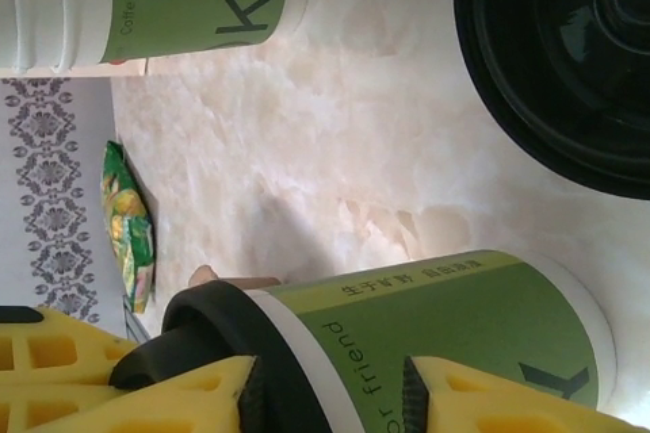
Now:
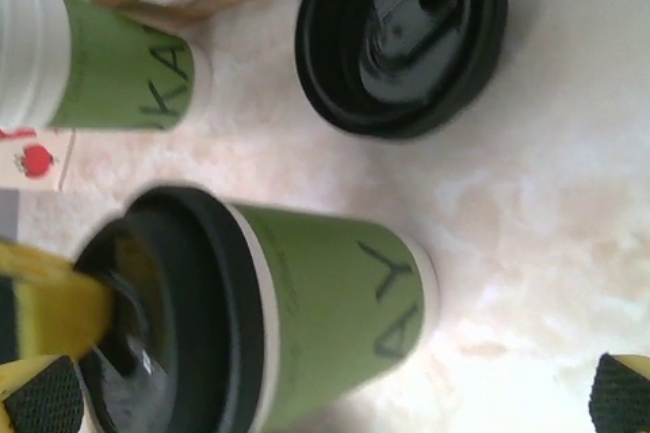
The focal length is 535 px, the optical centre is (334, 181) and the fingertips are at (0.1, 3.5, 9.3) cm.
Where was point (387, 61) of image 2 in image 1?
[634, 32]
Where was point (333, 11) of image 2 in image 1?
out of view
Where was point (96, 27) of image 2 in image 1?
out of view
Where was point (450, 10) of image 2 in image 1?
out of view
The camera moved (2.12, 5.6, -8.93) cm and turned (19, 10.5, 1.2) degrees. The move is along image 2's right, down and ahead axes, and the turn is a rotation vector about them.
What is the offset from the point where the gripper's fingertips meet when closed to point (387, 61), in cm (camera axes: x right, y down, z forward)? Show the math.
Same point in image 1: (634, 32)
Lens distortion: small
With the camera's turn undone = (634, 32) rotated by (-19, -10.5, -1.2) degrees = (507, 213)
Disparity in y = 213 - 61 = 152 px
Pixels from centre = 213 - 181 = 32 px
Depth = (focal length * move down - pixels from centre * move ahead) / disparity = (535 * 5.6 - 32 * (-8.93)) / 152 = (2996 - (-285.76)) / 152 = 3281.76 / 152 = 21.6 cm
Right of the camera = (x - centre x) * depth / focal length = (387 - 334) * 21.6 / 535 = 2.1 cm
Down from the camera = (y - centre y) * depth / focal length = (61 - 181) * 21.6 / 535 = -4.8 cm
Offset = (right, down, depth) - fingertips = (2.1, -4.8, 21.6) - (0.1, 3.5, 9.3) = (2.0, -8.3, 12.3) cm
Between the fingers? no
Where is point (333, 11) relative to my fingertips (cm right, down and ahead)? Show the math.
Same point in image 1: out of view, so can't triangulate
Depth ~ 23.4 cm
Right of the camera = (x - centre x) * depth / focal length = (333 - 334) * 23.4 / 535 = 0.0 cm
Down from the camera = (y - centre y) * depth / focal length = (11 - 181) * 23.4 / 535 = -7.4 cm
Offset = (right, down, depth) - fingertips = (0.0, -7.4, 23.4) - (0.1, 3.5, 9.3) = (-0.1, -10.9, 14.1) cm
Between the fingers? no
